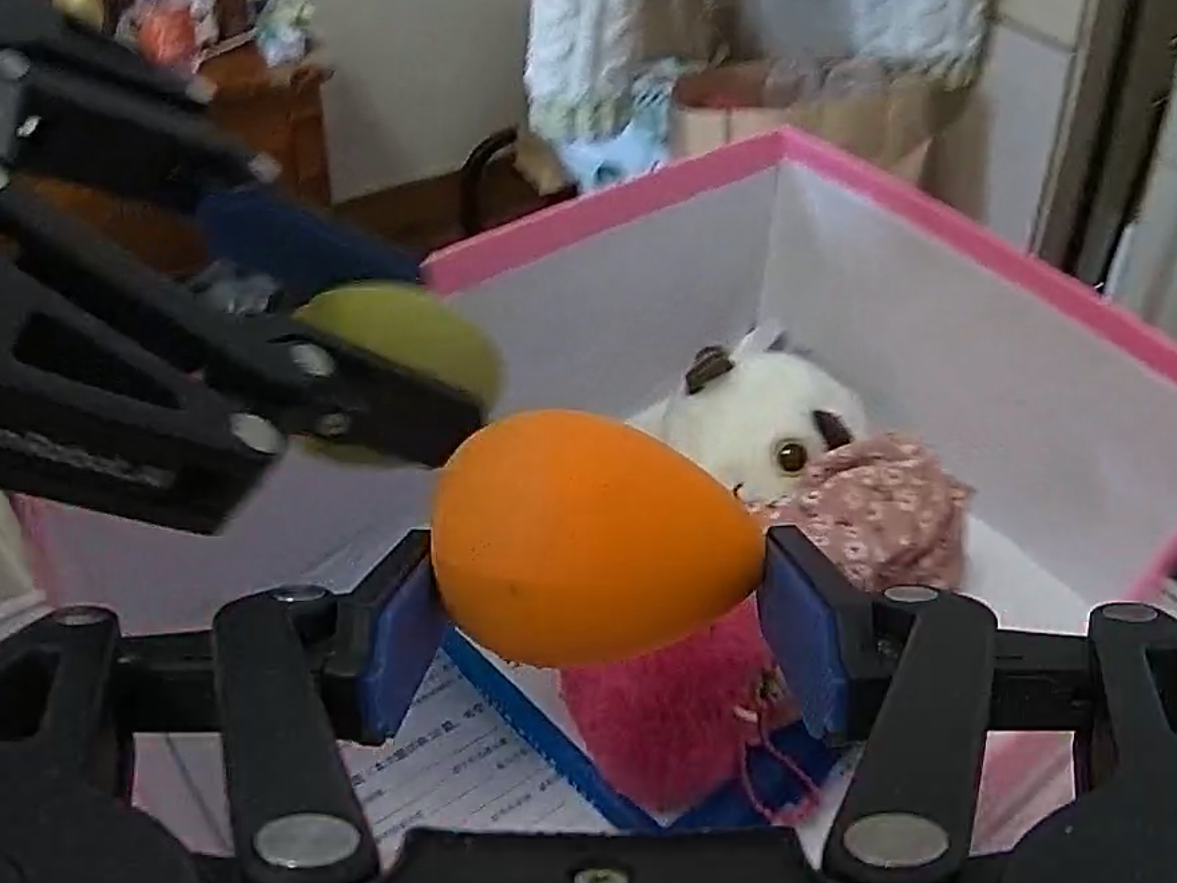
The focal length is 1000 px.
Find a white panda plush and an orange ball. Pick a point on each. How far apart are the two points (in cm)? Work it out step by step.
White panda plush: pixel (753, 419), depth ≈ 29.4 cm
Orange ball: pixel (582, 539), depth ≈ 12.8 cm
Difference across the image ≈ 4.8 cm
Depth difference = 29.4 - 12.8 = 16.6 cm
Distance = sqrt(difference across the image^2 + depth difference^2) = sqrt(4.8^2 + 16.6^2) = 17.3 cm
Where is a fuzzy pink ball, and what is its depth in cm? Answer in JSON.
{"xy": [664, 721], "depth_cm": 23.8}
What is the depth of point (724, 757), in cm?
23.8
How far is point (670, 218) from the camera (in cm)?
34.4
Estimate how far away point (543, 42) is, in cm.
99.5
